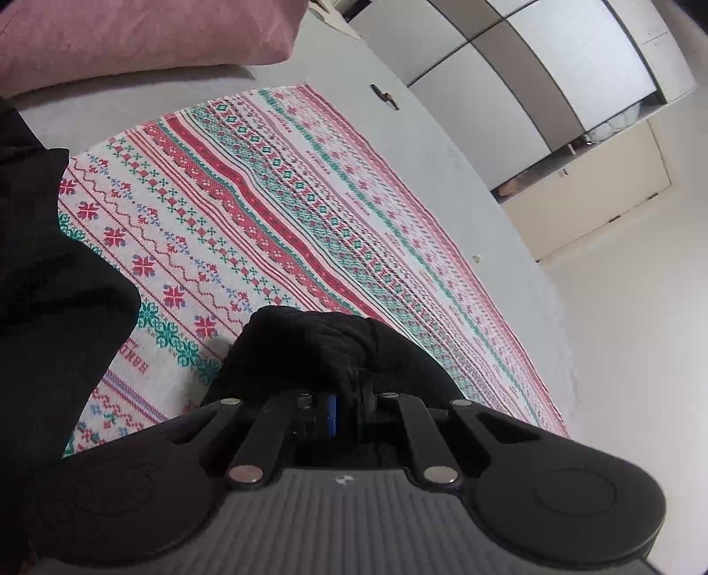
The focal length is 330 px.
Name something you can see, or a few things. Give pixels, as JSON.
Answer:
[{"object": "black pants", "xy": [319, 345]}, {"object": "pink pillow", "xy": [146, 35]}]

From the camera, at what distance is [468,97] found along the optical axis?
1.530 meters

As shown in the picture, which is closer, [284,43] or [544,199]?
[284,43]

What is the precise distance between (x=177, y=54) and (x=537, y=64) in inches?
78.38

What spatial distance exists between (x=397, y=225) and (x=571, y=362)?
0.940 metres

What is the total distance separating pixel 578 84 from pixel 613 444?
6.604 ft

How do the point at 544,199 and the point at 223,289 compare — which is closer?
the point at 223,289

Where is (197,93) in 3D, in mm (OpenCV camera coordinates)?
(-160, -223, 265)

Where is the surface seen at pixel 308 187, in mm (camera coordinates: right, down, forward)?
(-44, -125, 333)

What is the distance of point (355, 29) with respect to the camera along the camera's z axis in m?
1.423

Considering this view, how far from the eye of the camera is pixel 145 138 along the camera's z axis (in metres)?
0.204

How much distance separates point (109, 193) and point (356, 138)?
40.1 cm

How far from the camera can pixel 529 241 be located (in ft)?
7.279

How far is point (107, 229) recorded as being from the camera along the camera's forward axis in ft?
0.534

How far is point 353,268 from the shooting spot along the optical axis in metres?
0.328

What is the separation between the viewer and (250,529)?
44 mm

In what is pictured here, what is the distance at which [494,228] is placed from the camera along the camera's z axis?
87.8 centimetres

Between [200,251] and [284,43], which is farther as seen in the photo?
[284,43]
